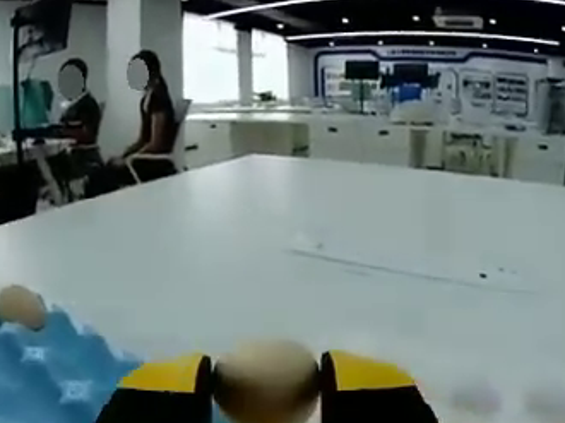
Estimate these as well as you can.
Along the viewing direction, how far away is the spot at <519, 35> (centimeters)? Seen from the camera, the spot at <519, 35> lies at a depth of 488.5 centimeters.
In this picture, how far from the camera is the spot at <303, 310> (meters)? The z-distance from the camera to the spot at <303, 310> is 0.324 meters.
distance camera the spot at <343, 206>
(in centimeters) The spot at <343, 206> is at a depth of 62.9 centimeters.
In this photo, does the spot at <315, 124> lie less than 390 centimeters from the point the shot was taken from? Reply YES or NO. YES.
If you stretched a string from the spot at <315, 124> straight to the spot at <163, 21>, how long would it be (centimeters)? Measured in 3D, the distance from the spot at <315, 124> to the spot at <163, 21> is 285.2 centimeters.
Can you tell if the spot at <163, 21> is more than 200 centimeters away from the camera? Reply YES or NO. YES.
